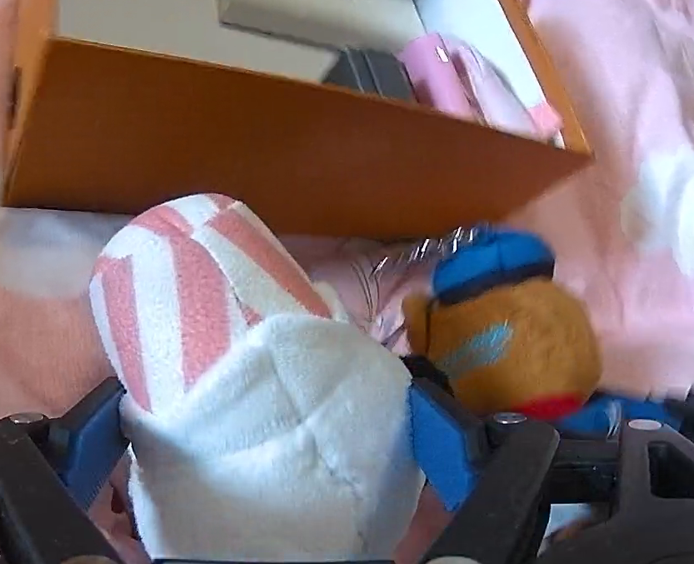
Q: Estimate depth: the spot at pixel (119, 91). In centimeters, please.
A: About 19.3 cm
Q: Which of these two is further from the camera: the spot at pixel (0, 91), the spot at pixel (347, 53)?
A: The spot at pixel (347, 53)
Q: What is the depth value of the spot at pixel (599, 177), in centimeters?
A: About 45.4 cm
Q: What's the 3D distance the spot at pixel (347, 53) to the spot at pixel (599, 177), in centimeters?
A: About 24.7 cm
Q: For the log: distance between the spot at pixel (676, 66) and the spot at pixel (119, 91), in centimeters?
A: About 56.8 cm
